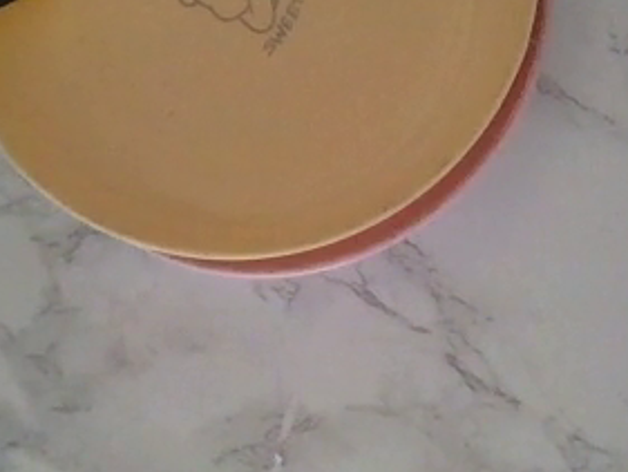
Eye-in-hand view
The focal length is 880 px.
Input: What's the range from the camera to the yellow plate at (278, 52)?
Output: 30.5 cm.
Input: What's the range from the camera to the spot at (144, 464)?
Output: 33.7 cm.
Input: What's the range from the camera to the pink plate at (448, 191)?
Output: 29.2 cm.
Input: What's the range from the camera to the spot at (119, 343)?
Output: 34.3 cm.
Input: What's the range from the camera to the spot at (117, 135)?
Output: 30.0 cm.
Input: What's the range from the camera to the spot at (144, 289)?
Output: 34.3 cm.
